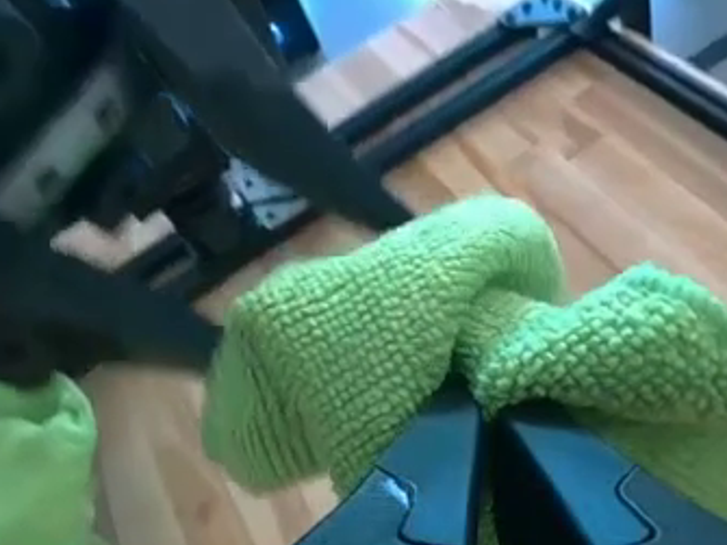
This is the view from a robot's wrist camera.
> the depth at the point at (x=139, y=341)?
approximately 13.4 cm
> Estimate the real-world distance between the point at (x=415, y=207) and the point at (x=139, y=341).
approximately 47.8 cm
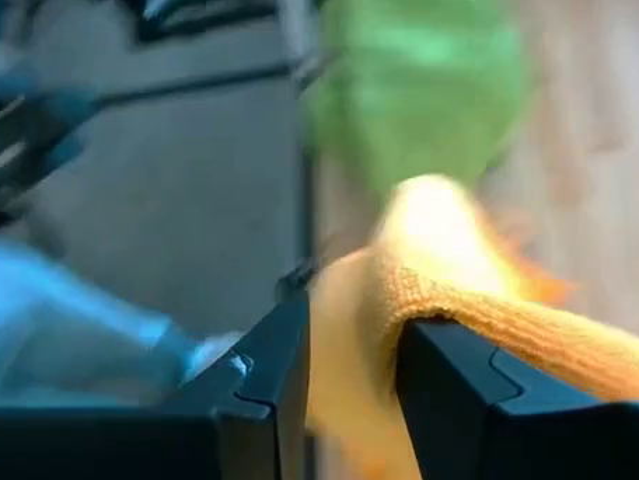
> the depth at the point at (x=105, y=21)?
approximately 224.6 cm
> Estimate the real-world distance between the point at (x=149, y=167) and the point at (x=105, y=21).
approximately 97.8 cm
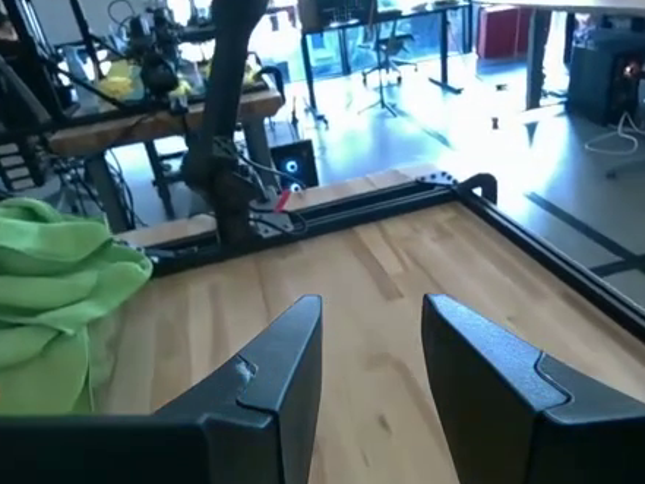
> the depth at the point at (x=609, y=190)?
approximately 253.0 cm
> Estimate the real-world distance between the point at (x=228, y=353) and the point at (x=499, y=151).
approximately 307.6 cm
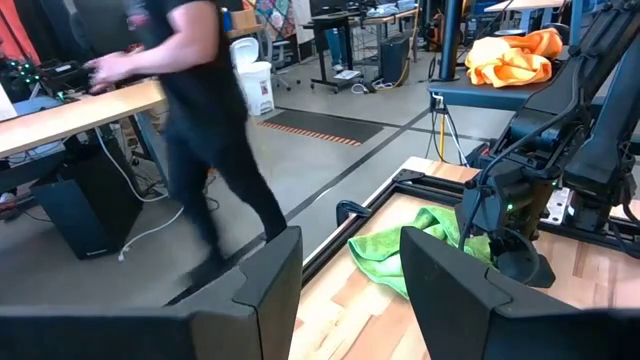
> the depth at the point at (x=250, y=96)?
approximately 420.5 cm
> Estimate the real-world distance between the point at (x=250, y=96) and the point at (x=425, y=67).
approximately 283.3 cm
